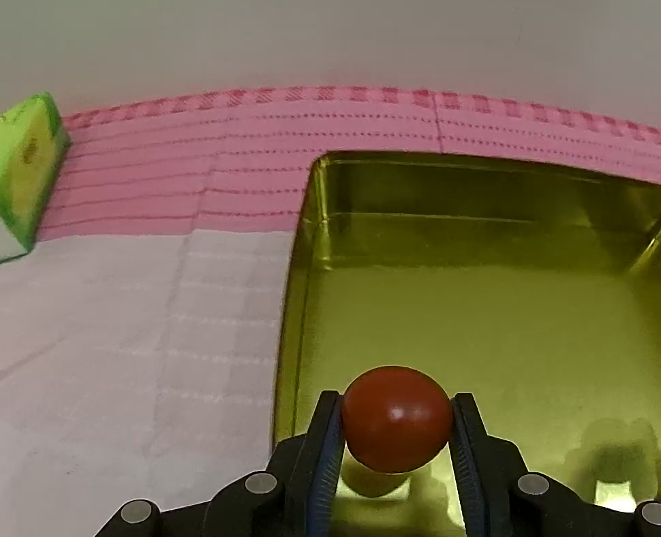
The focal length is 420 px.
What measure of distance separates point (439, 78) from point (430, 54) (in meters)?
0.024

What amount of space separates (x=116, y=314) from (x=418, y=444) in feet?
0.605

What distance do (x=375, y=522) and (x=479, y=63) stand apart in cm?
32.8

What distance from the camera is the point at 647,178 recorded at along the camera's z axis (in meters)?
0.264

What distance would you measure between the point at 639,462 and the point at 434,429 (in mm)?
137

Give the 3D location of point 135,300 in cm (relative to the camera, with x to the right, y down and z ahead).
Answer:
(-11.0, 1.6, 21.9)

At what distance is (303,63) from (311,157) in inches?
3.97

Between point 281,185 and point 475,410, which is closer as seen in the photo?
point 475,410

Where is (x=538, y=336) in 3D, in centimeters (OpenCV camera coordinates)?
(10.4, 3.4, 19.2)

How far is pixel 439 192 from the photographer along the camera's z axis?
0.218m

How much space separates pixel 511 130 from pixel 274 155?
0.181m

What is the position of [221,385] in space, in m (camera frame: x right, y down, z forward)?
(-0.052, 0.053, 0.188)

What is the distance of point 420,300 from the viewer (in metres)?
0.209

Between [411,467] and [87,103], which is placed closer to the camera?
[411,467]

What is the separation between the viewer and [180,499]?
155mm

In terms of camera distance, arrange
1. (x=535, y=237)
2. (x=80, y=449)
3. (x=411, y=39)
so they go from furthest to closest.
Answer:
(x=411, y=39) → (x=535, y=237) → (x=80, y=449)

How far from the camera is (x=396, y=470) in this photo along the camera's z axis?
106 mm

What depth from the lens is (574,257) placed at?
8.68 inches

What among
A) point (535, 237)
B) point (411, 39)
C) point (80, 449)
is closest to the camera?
point (80, 449)

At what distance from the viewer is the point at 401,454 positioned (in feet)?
0.332

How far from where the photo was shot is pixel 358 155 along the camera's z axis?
0.670 ft

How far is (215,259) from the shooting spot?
0.232 m

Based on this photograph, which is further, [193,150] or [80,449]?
[193,150]
